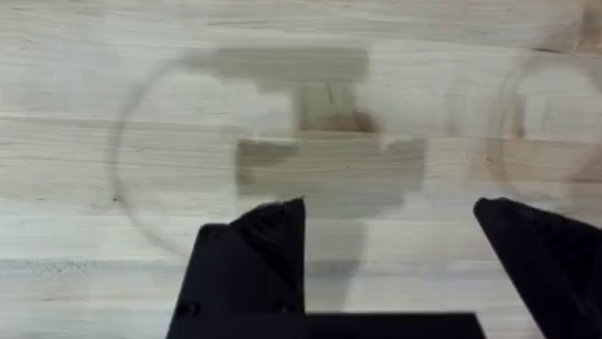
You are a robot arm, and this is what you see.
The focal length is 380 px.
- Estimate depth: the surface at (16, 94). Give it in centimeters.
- About 34.5 centimeters
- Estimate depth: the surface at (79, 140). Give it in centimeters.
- About 35.7 centimeters
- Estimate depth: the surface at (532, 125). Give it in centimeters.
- About 39.7 centimeters
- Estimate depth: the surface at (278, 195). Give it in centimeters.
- About 38.4 centimeters
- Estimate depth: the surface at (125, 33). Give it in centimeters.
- About 34.5 centimeters
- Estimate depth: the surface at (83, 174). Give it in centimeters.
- About 36.3 centimeters
